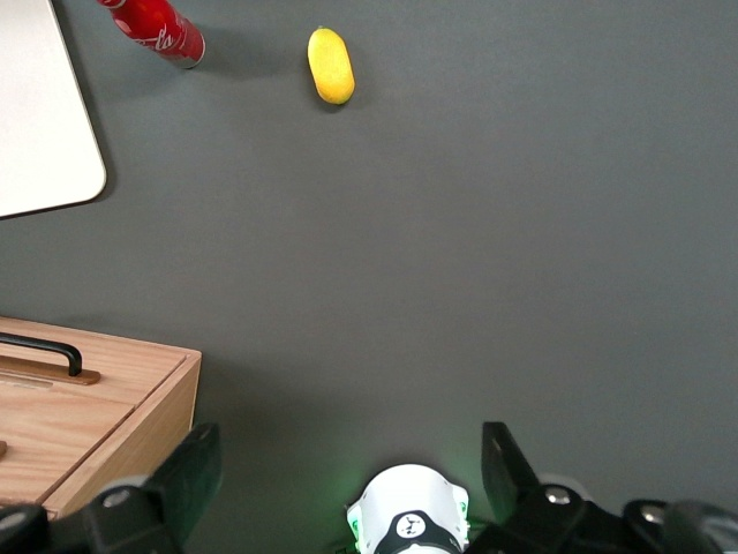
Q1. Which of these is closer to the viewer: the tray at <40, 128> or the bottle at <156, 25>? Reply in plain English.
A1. The bottle is closest.

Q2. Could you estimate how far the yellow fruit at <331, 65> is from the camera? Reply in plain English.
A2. Depth: 50.4cm.

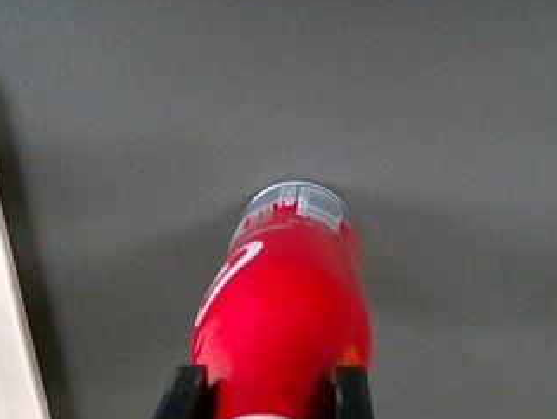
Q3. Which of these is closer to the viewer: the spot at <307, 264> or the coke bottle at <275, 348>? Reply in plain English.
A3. The coke bottle at <275, 348> is closest.

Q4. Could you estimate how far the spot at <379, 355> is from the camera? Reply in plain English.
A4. Depth: 30.3cm.

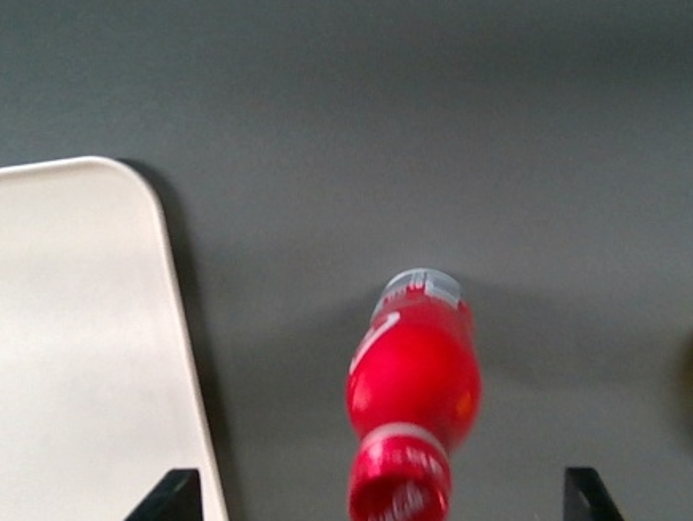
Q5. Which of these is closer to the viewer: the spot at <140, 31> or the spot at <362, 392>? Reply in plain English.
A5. The spot at <362, 392> is closest.

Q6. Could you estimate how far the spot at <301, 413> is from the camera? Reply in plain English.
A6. Depth: 34.6cm.

